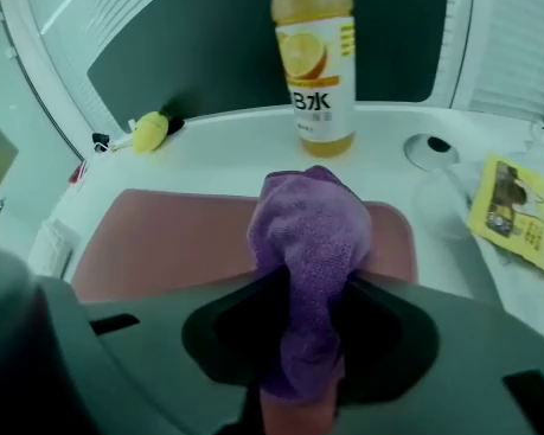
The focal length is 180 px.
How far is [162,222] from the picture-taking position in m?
0.210

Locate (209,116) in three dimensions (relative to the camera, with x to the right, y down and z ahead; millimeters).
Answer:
(-133, -193, 323)

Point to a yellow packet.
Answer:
(531, 216)

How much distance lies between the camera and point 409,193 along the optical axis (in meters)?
0.128

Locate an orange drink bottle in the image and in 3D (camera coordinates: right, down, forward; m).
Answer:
[314, 39], at (0.023, -0.123, 0.085)

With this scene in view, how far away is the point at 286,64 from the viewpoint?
0.115m

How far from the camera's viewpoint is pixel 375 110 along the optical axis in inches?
7.87

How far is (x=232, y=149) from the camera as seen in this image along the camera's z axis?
0.246 meters

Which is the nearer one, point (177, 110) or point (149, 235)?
point (149, 235)

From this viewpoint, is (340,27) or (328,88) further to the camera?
(328,88)

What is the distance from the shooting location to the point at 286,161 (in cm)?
19.8

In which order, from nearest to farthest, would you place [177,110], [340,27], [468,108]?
[340,27] < [468,108] < [177,110]

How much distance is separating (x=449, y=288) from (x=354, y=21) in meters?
0.275

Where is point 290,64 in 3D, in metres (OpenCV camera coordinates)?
(0.009, -0.120, 0.110)

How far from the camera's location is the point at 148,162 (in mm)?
323

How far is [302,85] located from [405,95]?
17.0cm

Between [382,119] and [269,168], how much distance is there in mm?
169

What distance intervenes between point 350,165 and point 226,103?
25.0cm

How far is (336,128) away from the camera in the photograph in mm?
147
